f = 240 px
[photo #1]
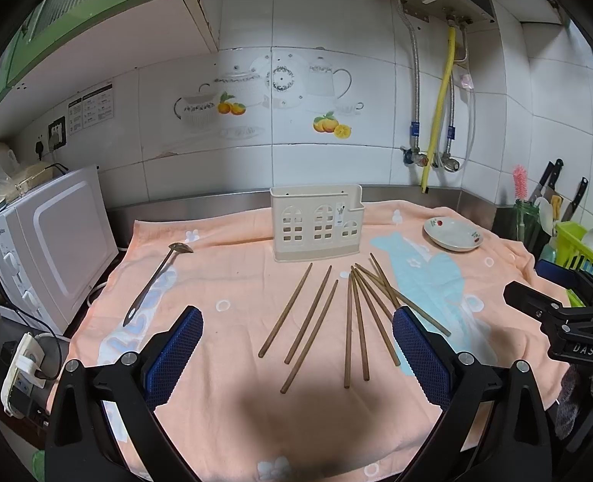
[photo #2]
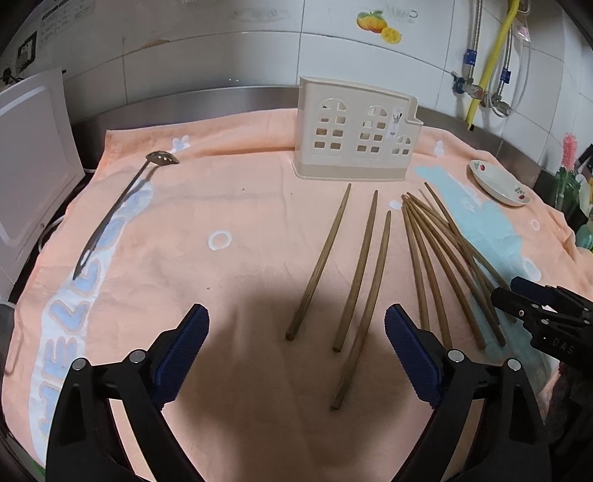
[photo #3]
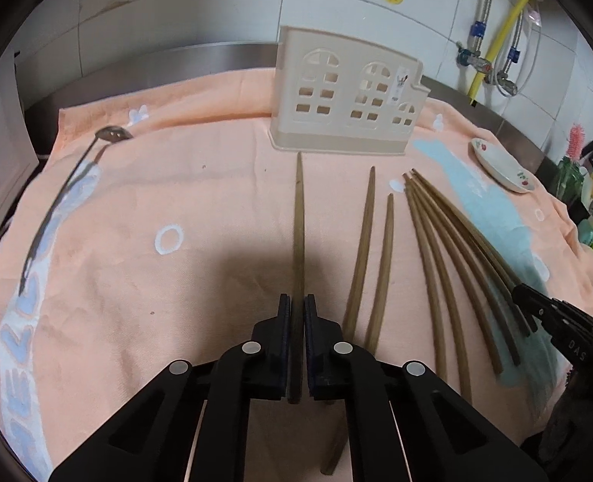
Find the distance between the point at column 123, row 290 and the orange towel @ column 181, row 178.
11.8 cm
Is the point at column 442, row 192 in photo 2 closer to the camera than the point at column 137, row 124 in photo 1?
yes
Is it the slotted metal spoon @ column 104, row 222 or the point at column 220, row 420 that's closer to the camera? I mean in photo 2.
the point at column 220, row 420
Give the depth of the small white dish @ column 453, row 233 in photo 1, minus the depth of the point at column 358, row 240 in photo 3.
40.1 cm
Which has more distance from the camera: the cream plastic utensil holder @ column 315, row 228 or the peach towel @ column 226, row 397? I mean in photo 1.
the cream plastic utensil holder
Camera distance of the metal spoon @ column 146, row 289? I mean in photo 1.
37.2 cm
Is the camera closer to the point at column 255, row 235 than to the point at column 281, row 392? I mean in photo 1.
no
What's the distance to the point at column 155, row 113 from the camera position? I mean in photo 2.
32.2 cm
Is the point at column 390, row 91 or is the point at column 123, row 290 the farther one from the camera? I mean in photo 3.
the point at column 390, row 91
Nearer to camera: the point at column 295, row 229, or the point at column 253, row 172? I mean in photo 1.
the point at column 295, row 229
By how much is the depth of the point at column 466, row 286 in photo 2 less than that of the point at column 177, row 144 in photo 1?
26.7 cm
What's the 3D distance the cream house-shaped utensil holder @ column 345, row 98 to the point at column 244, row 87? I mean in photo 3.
15.0 cm
